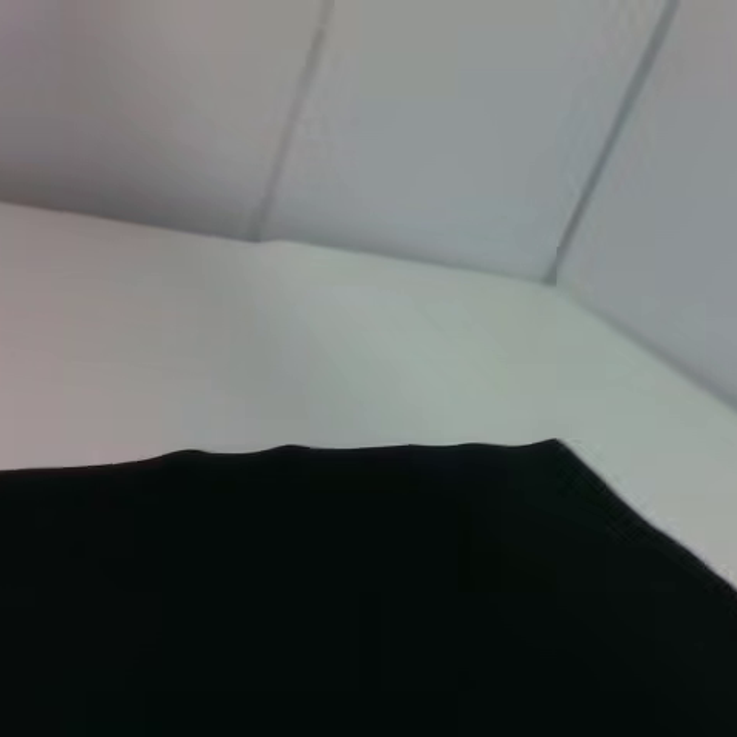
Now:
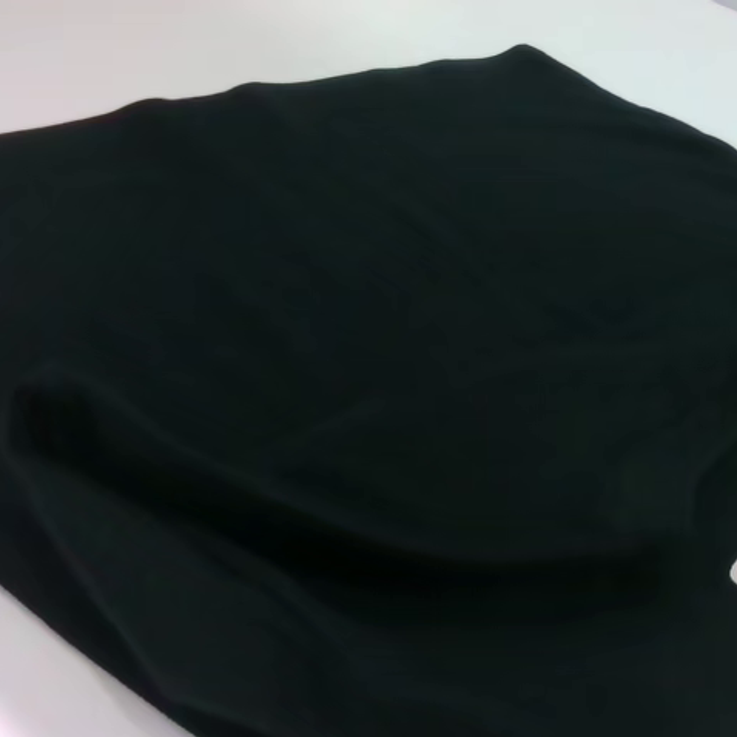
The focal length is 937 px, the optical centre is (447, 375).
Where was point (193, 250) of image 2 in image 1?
[192, 652]
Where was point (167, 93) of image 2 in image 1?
[209, 442]
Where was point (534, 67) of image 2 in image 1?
[562, 465]
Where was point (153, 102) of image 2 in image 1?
[191, 454]
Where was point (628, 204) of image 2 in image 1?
[639, 653]
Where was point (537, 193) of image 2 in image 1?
[550, 624]
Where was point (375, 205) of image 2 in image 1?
[386, 616]
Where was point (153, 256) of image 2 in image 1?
[149, 654]
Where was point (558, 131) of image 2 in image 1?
[578, 548]
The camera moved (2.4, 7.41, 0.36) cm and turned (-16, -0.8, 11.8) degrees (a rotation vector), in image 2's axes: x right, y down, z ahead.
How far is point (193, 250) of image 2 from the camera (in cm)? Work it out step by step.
In image 1: (192, 652)
Lens distortion: small
With the camera's turn undone = (192, 652) rotated by (16, 0.8, -11.8) degrees = (250, 426)
Shift in y = 426 - 250 = 176 px
Pixels from centre = 426 - 375 = 51 px
Depth = (focal length × move down - pixels from centre × move ahead) / shift = (937 × 7.41 - 51 × 0.36) / 176 = (6943.17 - 18.36) / 176 = 6924.81 / 176 = 39.3 cm
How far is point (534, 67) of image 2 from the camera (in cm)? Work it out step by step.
In image 1: (562, 465)
Lens distortion: small
With the camera's turn undone = (562, 465) rotated by (16, 0.8, -11.8) degrees = (566, 175)
Shift in y = 175 - 67 = 108 px
Pixels from centre = 175 - 375 = -200 px
Depth = (focal length × move down - pixels from centre × move ahead) / shift = (937 × 7.41 - (-200) × 0.36) / 108 = (6943.17 - (-72)) / 108 = 7015.17 / 108 = 65.0 cm
